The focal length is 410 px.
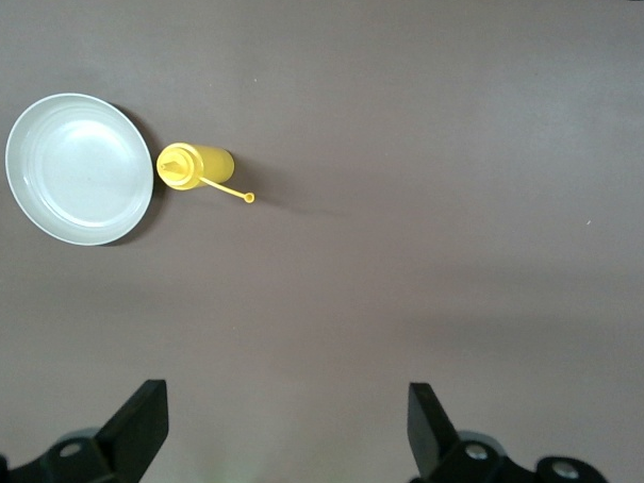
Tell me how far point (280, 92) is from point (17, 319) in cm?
51.8

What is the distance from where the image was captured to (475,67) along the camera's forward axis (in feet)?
1.693

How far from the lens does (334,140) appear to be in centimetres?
53.9

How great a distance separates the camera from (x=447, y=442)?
0.113 m

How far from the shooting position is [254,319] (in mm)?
597

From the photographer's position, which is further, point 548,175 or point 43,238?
point 43,238

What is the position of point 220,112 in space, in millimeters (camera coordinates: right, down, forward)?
(-133, -170, 538)

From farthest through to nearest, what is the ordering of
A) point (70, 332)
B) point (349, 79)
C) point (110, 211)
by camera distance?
point (70, 332), point (110, 211), point (349, 79)

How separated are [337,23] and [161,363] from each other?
1.760 ft

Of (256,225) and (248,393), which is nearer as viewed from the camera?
(256,225)

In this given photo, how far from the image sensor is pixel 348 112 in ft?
1.743

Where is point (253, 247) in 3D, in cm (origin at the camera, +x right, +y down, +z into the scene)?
(-9.5, 0.8, 57.4)

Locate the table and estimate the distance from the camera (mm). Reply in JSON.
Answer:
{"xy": [283, 413], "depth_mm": 627}

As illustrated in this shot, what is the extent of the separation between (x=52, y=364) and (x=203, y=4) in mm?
566

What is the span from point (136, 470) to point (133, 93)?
1.729 feet

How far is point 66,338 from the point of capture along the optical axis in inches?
24.21

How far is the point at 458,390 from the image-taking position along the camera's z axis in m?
0.608

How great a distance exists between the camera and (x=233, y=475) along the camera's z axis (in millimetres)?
653
